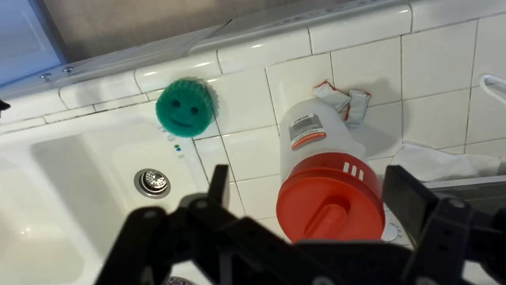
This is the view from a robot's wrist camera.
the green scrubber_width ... 101 mm.
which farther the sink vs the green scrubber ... The sink.
